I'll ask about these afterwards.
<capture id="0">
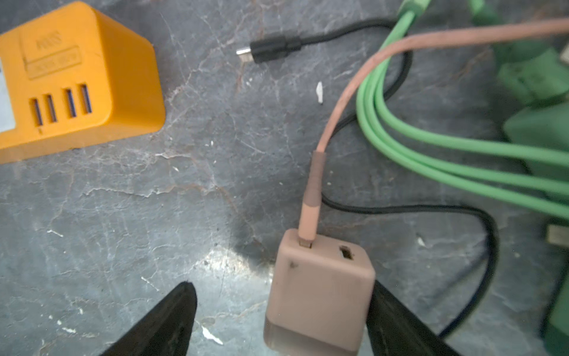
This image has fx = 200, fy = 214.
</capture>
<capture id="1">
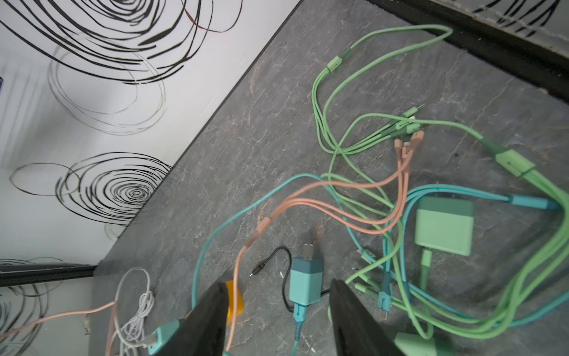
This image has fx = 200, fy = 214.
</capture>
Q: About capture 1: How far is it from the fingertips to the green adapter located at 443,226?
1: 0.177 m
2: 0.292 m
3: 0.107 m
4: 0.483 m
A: 1
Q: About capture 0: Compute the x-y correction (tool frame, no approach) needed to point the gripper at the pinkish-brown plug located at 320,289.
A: right by 0.017 m and up by 0.017 m
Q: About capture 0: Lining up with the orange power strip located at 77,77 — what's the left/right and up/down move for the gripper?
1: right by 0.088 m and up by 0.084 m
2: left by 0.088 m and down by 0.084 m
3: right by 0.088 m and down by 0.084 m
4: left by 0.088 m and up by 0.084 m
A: 4
